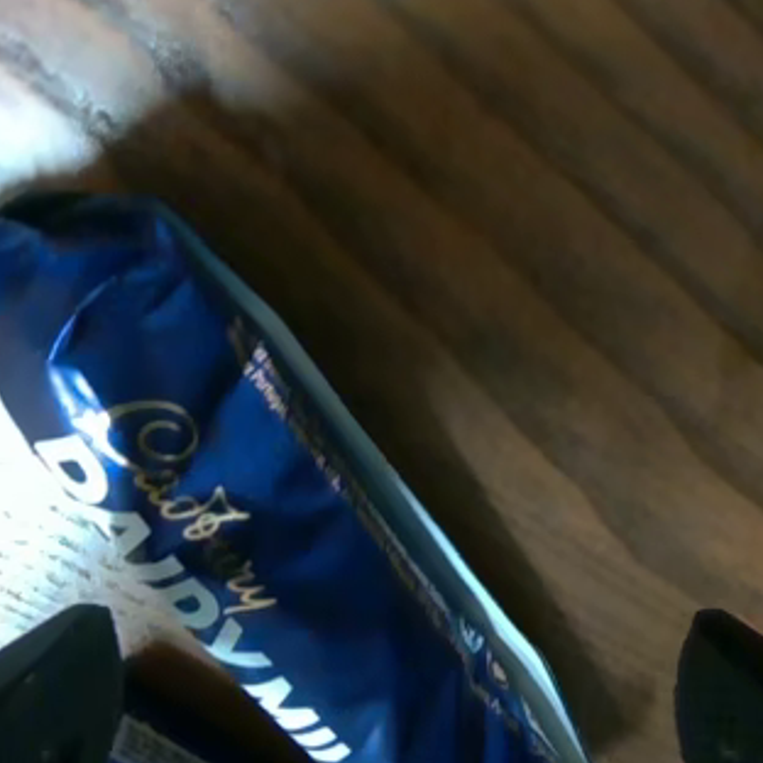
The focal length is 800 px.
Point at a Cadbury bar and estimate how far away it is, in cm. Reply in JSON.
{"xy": [216, 517], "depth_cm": 9.4}
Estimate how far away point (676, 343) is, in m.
0.117
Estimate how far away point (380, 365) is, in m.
0.116
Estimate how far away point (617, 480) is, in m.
0.127
